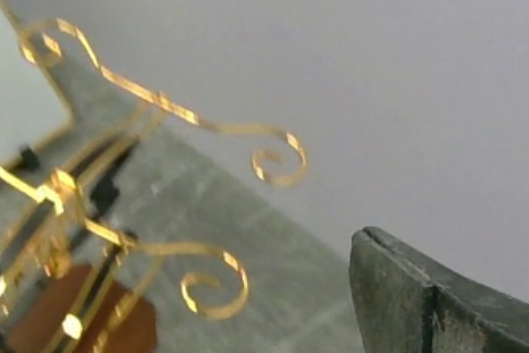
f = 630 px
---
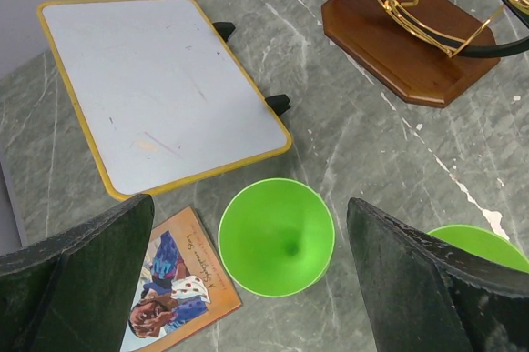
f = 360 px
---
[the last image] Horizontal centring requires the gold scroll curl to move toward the left.
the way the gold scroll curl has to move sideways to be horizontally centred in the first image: right.
